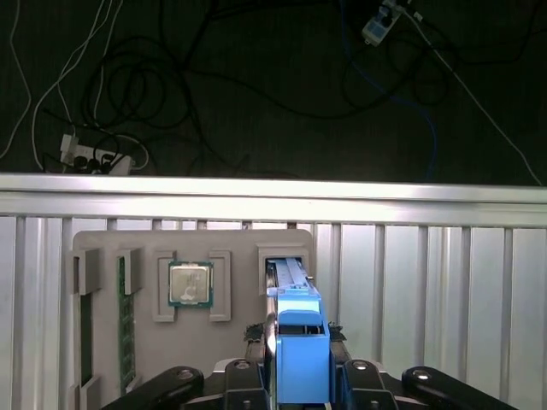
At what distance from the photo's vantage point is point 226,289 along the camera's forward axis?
0.928 ft

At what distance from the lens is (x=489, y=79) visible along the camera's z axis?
111.0 cm

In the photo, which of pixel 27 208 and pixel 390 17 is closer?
pixel 27 208

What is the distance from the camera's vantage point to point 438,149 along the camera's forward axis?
1.11m

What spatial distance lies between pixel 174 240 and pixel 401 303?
20.8cm

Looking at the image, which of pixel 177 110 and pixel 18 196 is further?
pixel 177 110

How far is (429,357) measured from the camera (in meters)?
0.30

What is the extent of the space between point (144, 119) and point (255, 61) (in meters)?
0.41

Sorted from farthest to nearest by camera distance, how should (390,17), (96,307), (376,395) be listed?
1. (390,17)
2. (96,307)
3. (376,395)

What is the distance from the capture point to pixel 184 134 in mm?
1094

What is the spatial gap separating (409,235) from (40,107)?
4.068 feet

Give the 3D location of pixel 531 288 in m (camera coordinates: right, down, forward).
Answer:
(0.235, 0.072, 0.305)

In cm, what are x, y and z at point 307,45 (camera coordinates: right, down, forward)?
(11.1, -53.1, 109.4)

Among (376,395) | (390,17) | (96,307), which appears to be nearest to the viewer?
(376,395)

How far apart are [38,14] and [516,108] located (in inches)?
63.07

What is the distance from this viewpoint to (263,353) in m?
0.13

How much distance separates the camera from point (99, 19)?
1088mm

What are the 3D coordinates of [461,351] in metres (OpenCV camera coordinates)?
(0.170, 0.129, 0.303)

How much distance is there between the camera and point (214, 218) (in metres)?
0.30

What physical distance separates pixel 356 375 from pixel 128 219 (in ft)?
0.81

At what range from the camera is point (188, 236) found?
0.29 m

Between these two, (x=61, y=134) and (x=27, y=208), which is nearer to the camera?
(x=27, y=208)

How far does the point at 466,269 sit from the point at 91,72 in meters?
1.21
